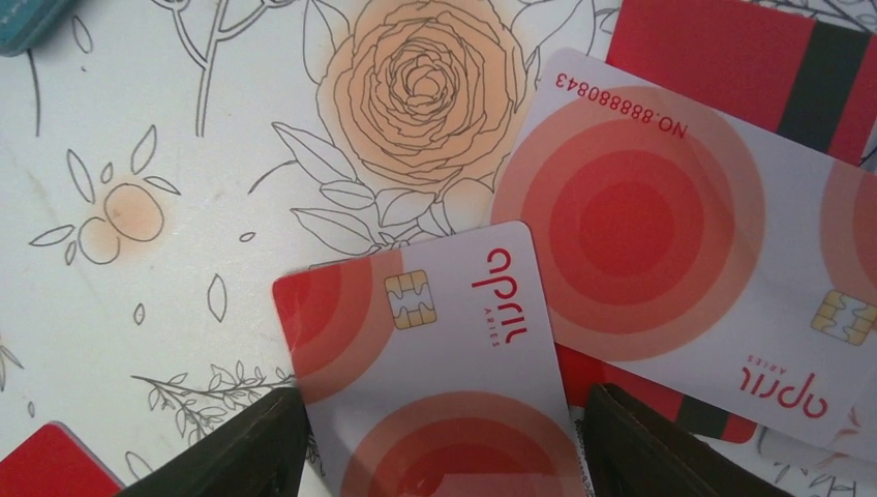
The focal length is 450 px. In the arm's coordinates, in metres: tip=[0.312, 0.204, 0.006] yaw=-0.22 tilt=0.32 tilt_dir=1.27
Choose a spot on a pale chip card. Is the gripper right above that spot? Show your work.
Pale chip card: at (445, 342)
Going straight down, the gripper lands at: (449, 409)
Gap right in the picture ≈ 0.000 m
Gap up in the picture ≈ 0.015 m
Picture right, in the arm's axes = (cos(yaw), sin(yaw)) = (cos(-0.22), sin(-0.22)) = (0.976, -0.218)
Picture up, in the arm's axes = (-sin(yaw), cos(yaw)) = (0.218, 0.976)
Move = gap right · picture right + gap up · picture up = 0.000 · (0.976, -0.218) + 0.015 · (0.218, 0.976) = (0.003, 0.015) m
New position = tip + move = (0.312, 0.204) + (0.003, 0.015) = (0.315, 0.219) m
Length of the move = √(0.003² + 0.015²) = 0.015 m
Lined up (within 0.02 m)? 0.015 < 0.02, so yes
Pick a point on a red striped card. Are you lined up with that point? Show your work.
Red striped card: at (745, 52)
Going straight down, the gripper lands at: (449, 409)
Gap right in the picture ≈ 0.058 m
Gap up in the picture ≈ 0.072 m
Picture right, in the arm's axes = (cos(yaw), sin(yaw)) = (cos(-0.22), sin(-0.22)) = (0.976, -0.218)
Picture up, in the arm's axes = (-sin(yaw), cos(yaw)) = (0.218, 0.976)
Move = gap right · picture right + gap up · picture up = 0.058 · (0.976, -0.218) + 0.072 · (0.218, 0.976) = (0.072, 0.058) m
New position = tip + move = (0.312, 0.204) + (0.072, 0.058) = (0.384, 0.262) m
Length of the move = √(0.072² + 0.058²) = 0.092 m
Lined up (within 0.02 m)? 0.092 ≥ 0.02, so no
